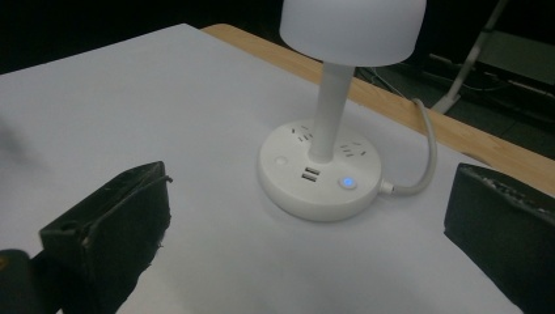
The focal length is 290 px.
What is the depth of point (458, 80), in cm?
166.0
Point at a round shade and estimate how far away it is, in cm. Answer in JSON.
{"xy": [358, 33], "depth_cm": 15.4}
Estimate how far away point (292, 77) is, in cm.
43.4
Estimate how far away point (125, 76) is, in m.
0.41
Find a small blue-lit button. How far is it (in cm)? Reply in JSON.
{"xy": [347, 182], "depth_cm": 24.7}
